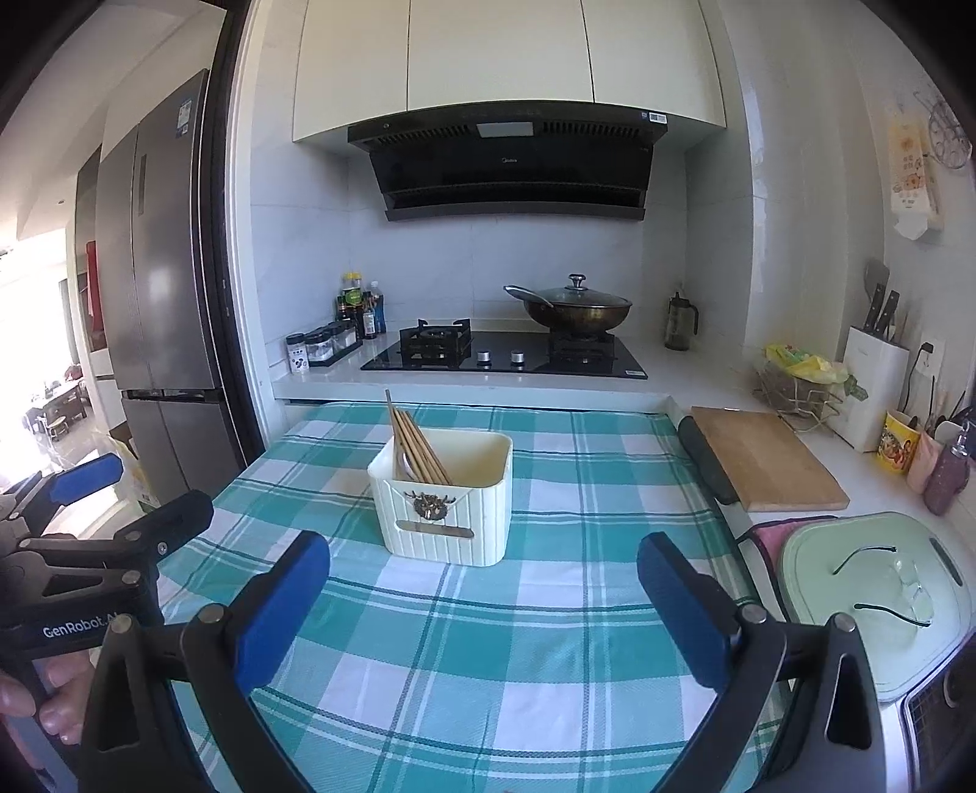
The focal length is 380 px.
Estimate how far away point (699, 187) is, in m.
0.898
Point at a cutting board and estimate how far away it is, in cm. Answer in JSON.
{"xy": [774, 474], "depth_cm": 44.0}
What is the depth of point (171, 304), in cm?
81.6
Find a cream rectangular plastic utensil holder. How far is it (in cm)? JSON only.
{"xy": [459, 524], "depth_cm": 41.7}
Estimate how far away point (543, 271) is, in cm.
125.2
